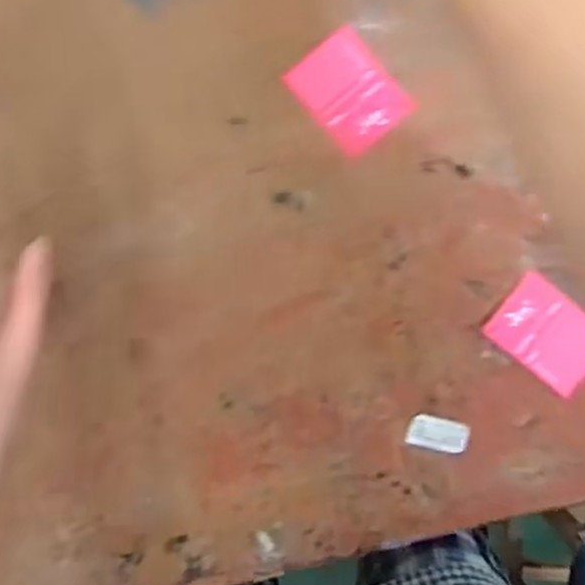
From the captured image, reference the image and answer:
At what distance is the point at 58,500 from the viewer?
0.527 metres

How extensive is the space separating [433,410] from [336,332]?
0.087m

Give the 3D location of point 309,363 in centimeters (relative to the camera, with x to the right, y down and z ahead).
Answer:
(0.9, 4.6, 52.3)

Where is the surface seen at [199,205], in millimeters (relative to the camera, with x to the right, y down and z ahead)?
(-63, -59, 492)

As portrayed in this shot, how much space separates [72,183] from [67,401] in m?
0.149

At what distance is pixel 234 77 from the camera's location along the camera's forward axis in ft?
1.558

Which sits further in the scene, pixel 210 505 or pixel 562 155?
pixel 210 505

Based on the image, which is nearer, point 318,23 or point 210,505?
point 318,23

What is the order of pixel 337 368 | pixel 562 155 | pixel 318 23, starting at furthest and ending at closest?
pixel 337 368 > pixel 318 23 > pixel 562 155

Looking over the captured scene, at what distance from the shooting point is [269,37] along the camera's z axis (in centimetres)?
47.4

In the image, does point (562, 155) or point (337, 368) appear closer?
point (562, 155)

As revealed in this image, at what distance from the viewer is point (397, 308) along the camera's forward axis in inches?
20.53

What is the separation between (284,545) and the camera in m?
0.546

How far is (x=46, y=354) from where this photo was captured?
507mm

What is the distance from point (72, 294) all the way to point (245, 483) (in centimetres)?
17.8

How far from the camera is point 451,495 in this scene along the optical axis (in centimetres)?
55.8

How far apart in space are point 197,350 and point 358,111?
7.60 inches

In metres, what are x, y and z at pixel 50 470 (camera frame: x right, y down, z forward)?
(-0.170, 0.122, 0.521)

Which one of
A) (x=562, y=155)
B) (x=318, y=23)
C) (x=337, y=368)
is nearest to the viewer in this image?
(x=562, y=155)

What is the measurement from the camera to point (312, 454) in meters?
0.536

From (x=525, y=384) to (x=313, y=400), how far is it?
14.4cm

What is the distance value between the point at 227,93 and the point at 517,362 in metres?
0.265

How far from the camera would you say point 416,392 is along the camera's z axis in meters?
0.535
